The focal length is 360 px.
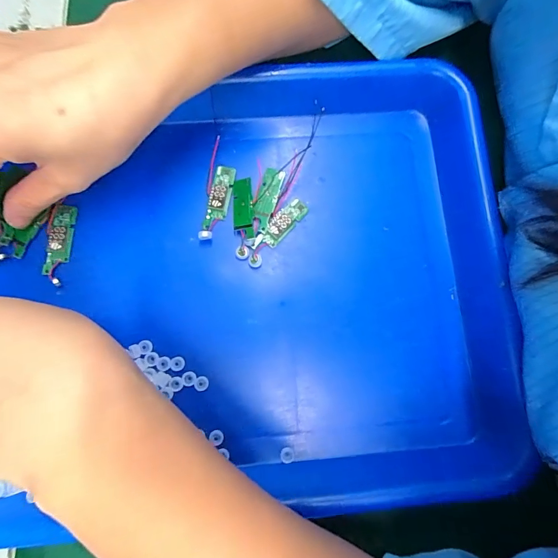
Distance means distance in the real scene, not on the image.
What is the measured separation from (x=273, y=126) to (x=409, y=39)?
0.316 ft

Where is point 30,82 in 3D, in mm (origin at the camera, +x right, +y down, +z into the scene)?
(-104, -82, 152)

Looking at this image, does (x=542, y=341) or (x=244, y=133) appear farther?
(x=244, y=133)

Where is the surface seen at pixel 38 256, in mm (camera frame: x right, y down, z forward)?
(-141, -13, 212)

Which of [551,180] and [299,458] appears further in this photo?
[299,458]

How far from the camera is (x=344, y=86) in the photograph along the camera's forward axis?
227 mm

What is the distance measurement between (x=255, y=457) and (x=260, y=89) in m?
0.216

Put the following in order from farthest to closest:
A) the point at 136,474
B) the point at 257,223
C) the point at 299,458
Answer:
the point at 257,223 → the point at 299,458 → the point at 136,474

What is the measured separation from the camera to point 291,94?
227 mm

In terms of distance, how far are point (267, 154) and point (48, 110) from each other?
122 millimetres

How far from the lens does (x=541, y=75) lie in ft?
0.582

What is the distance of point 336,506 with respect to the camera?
0.176 meters

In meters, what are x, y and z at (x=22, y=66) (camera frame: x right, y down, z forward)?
(-0.107, -0.089, 0.151)

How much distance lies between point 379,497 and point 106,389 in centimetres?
13.9

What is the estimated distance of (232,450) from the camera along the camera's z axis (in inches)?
7.90

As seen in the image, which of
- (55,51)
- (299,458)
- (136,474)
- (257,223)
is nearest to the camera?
(136,474)

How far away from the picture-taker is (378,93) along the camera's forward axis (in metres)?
0.230

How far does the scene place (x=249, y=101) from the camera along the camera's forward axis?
22.8cm

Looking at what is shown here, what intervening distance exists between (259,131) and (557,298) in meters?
0.189

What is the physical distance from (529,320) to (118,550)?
0.642ft

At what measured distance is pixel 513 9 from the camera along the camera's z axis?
19.2 cm

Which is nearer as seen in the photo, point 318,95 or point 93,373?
point 93,373

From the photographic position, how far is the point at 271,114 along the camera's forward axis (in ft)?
0.775
